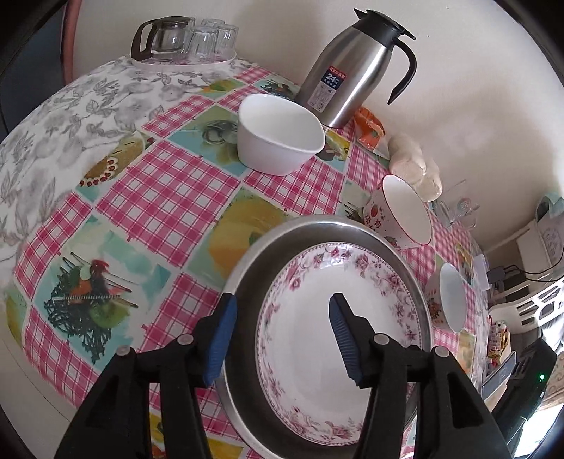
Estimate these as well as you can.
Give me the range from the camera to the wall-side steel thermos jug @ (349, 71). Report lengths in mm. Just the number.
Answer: 278
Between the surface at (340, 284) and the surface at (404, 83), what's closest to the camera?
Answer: surface at (340, 284)
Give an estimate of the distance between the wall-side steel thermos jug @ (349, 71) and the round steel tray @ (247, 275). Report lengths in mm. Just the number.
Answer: 379
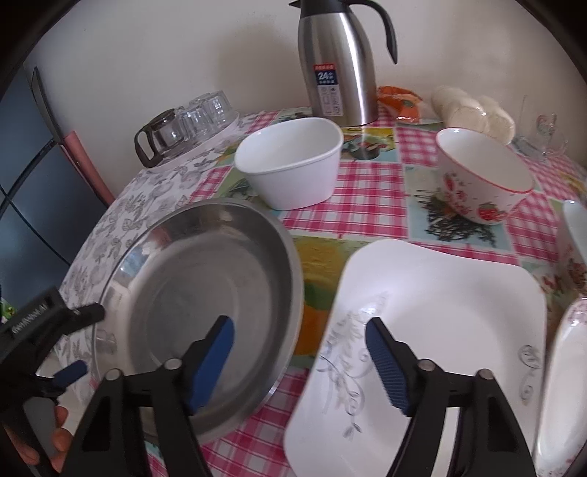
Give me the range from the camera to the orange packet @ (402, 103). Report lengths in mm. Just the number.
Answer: 281
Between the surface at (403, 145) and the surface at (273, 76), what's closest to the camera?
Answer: surface at (403, 145)
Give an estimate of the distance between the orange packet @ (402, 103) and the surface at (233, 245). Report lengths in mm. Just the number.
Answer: 350
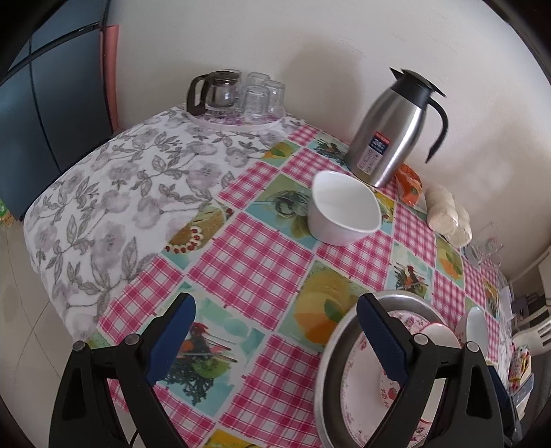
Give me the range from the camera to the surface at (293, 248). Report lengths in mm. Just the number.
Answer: 291
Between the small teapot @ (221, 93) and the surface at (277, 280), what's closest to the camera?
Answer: surface at (277, 280)
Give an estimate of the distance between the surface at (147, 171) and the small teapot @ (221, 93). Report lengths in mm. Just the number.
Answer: 270
